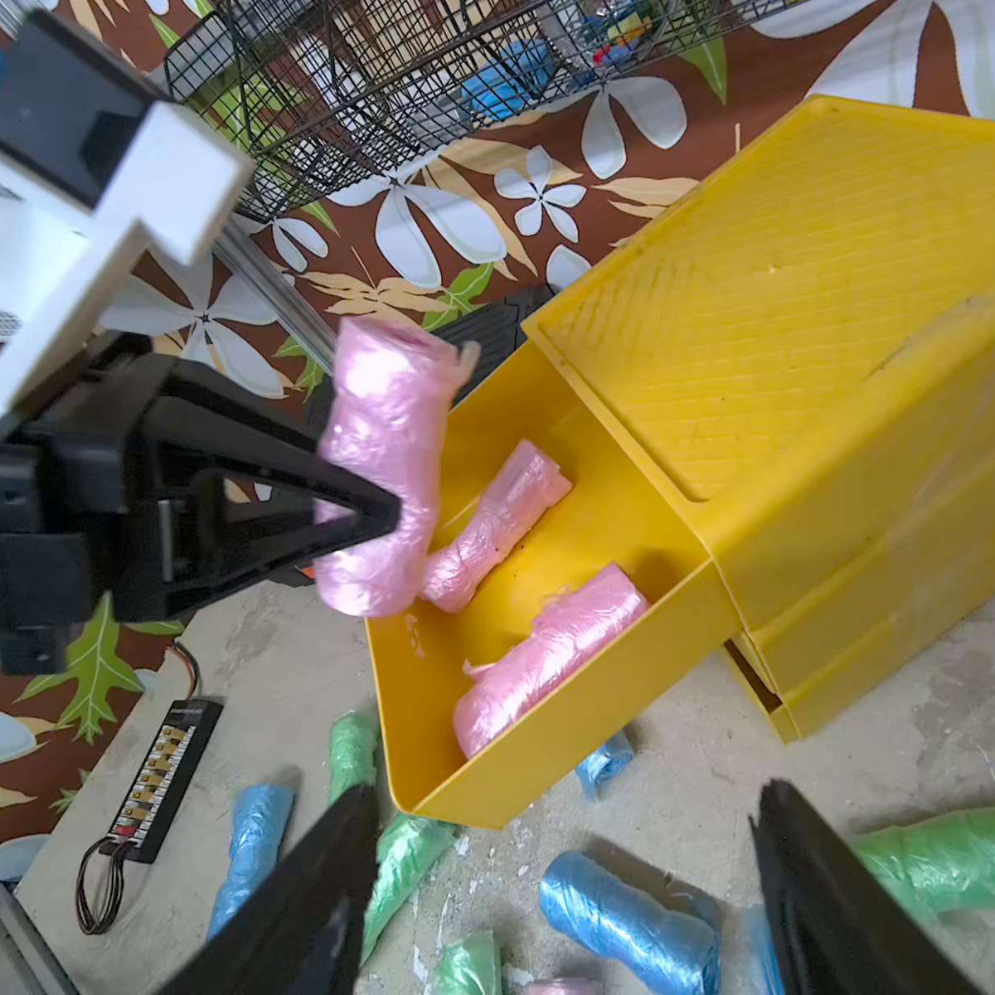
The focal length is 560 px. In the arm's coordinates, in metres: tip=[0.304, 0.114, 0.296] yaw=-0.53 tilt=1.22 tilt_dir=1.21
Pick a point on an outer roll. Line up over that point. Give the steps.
Outer roll: pixel (548, 654)
Where the gripper would land: (804, 957)
Error right in the image ≈ -0.057 m
Error up in the image ≈ 0.085 m
Image right, in the arm's axes = (cos(yaw), sin(yaw)) = (cos(-0.53), sin(-0.53)) = (0.863, -0.506)
Image up, in the arm's axes = (-sin(yaw), cos(yaw)) = (0.506, 0.863)
Move = error right × image right + error up × image up = -0.057 × (0.863, -0.506) + 0.085 × (0.506, 0.863) = (-0.006, 0.102) m
Target = tip + move = (0.304, 0.114) + (-0.006, 0.102) = (0.298, 0.216) m
Distance to move = √((-0.006)² + 0.102²) = 0.102 m
Already lined up (within 0.02 m)? 0.102 ≥ 0.02, so no
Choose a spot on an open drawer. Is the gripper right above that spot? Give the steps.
Open drawer: pixel (548, 758)
Where the gripper would land: (804, 957)
Error right in the image ≈ -0.061 m
Error up in the image ≈ 0.049 m
Image right, in the arm's axes = (cos(yaw), sin(yaw)) = (cos(-0.53), sin(-0.53)) = (0.863, -0.506)
Image up, in the arm's axes = (-sin(yaw), cos(yaw)) = (0.506, 0.863)
Move = error right × image right + error up × image up = -0.061 × (0.863, -0.506) + 0.049 × (0.506, 0.863) = (-0.028, 0.073) m
Target = tip + move = (0.304, 0.114) + (-0.028, 0.073) = (0.276, 0.187) m
Distance to move = √((-0.028)² + 0.073²) = 0.078 m
Lined up (within 0.02 m)? 0.078 ≥ 0.02, so no
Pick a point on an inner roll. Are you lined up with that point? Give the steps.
Inner roll: pixel (494, 526)
Where the gripper would land: (804, 957)
Error right in the image ≈ -0.093 m
Error up in the image ≈ 0.165 m
Image right, in the arm's axes = (cos(yaw), sin(yaw)) = (cos(-0.53), sin(-0.53)) = (0.863, -0.506)
Image up, in the arm's axes = (-sin(yaw), cos(yaw)) = (0.506, 0.863)
Move = error right × image right + error up × image up = -0.093 × (0.863, -0.506) + 0.165 × (0.506, 0.863) = (0.003, 0.189) m
Target = tip + move = (0.304, 0.114) + (0.003, 0.189) = (0.307, 0.303) m
Distance to move = √(0.003² + 0.189²) = 0.189 m
Lined up (within 0.02 m)? 0.189 ≥ 0.02, so no
